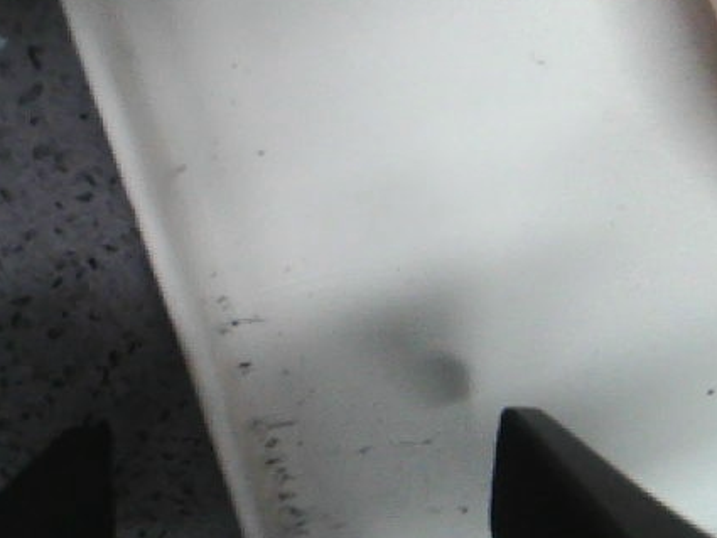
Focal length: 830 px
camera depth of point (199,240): 135mm
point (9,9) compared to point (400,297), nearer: point (9,9)
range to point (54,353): 127mm
